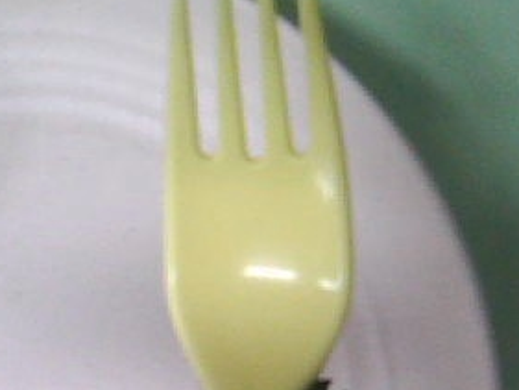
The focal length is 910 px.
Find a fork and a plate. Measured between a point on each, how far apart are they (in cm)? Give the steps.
Fork: pixel (257, 226), depth ≈ 11.6 cm
Plate: pixel (19, 359), depth ≈ 22.7 cm
Gap across the image ≈ 6.6 cm
Depth gap = 22.7 − 11.6 = 11.1 cm
Distance = √(gap across the image² + depth gap²) = √(6.6² + 11.1²) = 12.9 cm
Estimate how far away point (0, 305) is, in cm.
22.8
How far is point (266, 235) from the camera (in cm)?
11.6
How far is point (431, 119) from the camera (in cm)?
22.4
